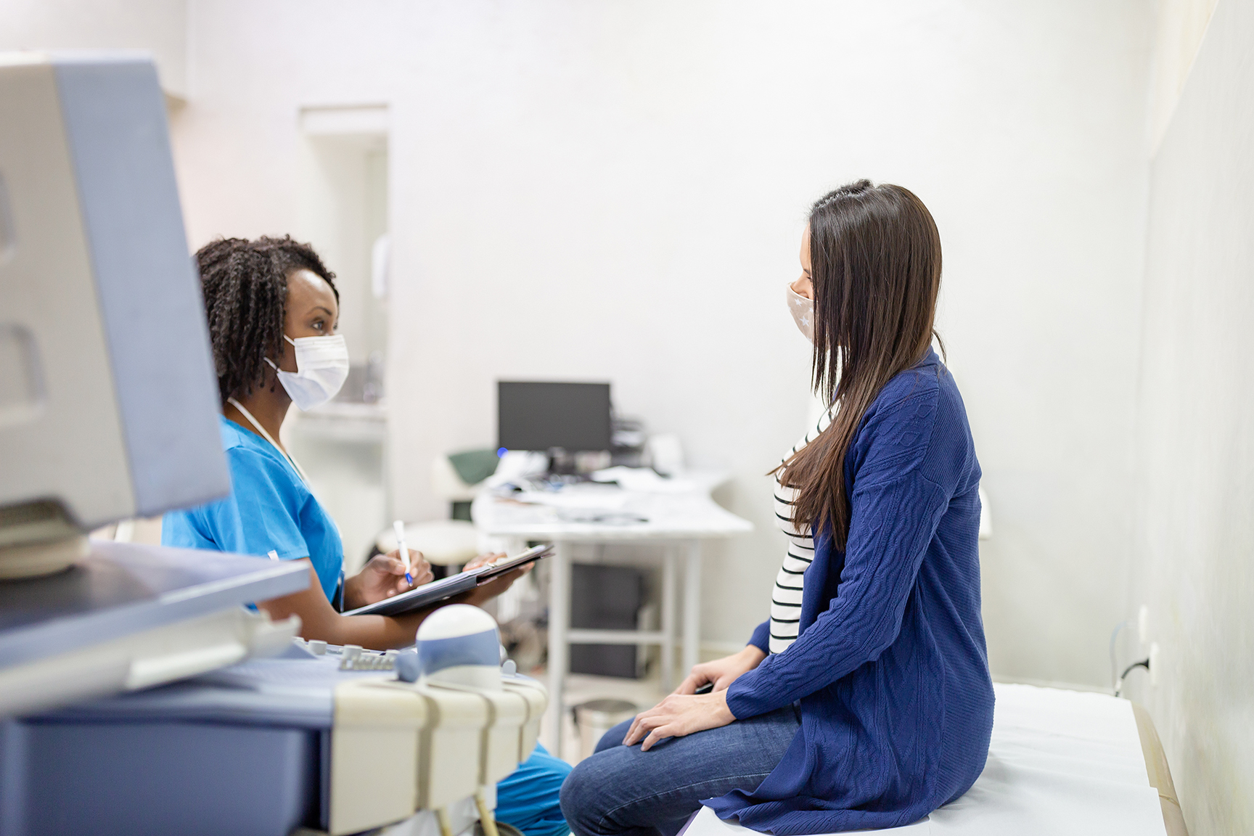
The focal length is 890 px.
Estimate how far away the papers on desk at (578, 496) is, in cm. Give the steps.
Opposite edges: (517, 493), (629, 497)
Real size ≈ 36.7 cm
Size in the image = sqrt((629 - 517)^2 + (497 - 493)^2) = 112 px
Distance = focal length * real size / size in the image = 890 * 36.7 / 112 = 291.6 cm
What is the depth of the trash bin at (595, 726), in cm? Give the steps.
Opposite edges: (572, 710), (639, 710)
Real size ≈ 21.3 cm
Size in the image = 639 - 572 = 67 px
Distance = focal length * real size / size in the image = 890 * 21.3 / 67 = 282.9 cm
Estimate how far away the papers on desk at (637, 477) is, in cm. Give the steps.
Opposite edges: (590, 475), (695, 483)
Real size ≈ 38.5 cm
Size in the image = sqrt((695 - 590)^2 + (483 - 475)^2) = 105 px
Distance = focal length * real size / size in the image = 890 * 38.5 / 105 = 326.3 cm
